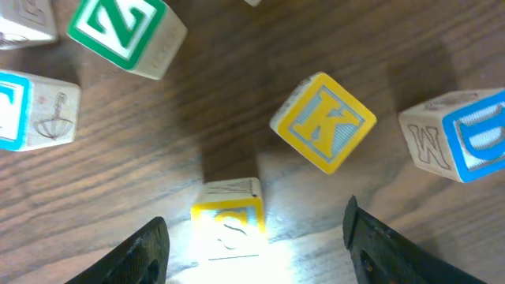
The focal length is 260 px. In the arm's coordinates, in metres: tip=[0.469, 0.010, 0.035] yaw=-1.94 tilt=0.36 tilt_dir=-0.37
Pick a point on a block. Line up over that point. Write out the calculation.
Block: pixel (323, 121)
Going straight down, the gripper lands at: (249, 223)
Offset right in the image ≈ 0.029 m
Offset up in the image ≈ 0.042 m
Image right, in the arm's axes = (cos(yaw), sin(yaw)) = (cos(-1.94), sin(-1.94)) = (-0.361, -0.933)
Image up, in the arm's axes = (-sin(yaw), cos(yaw)) = (0.933, -0.361)
Move = offset right × image right + offset up × image up = 0.029 × (-0.361, -0.933) + 0.042 × (0.933, -0.361) = (0.029, -0.042) m
New position = tip + move = (0.469, 0.010) + (0.029, -0.042) = (0.498, -0.032) m
Length of the move = √(0.029² + (-0.042)²) = 0.051 m
Lined up before the move (within 0.02 m)? 0.051 ≥ 0.02, so no
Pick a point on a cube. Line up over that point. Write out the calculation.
Cube: pixel (39, 99)
Going straight down, the gripper lands at: (249, 223)
Offset right in the image ≈ -0.086 m
Offset up in the image ≈ 0.050 m
Image right, in the arm's axes = (cos(yaw), sin(yaw)) = (cos(-1.94), sin(-1.94)) = (-0.361, -0.933)
Image up, in the arm's axes = (-sin(yaw), cos(yaw)) = (0.933, -0.361)
Move = offset right × image right + offset up × image up = -0.086 × (-0.361, -0.933) + 0.050 × (0.933, -0.361) = (0.078, 0.062) m
New position = tip + move = (0.469, 0.010) + (0.078, 0.062) = (0.547, 0.072) m
Length of the move = √(0.078² + 0.062²) = 0.100 m
Lined up before the move (within 0.02 m)? 0.100 ≥ 0.02, so no
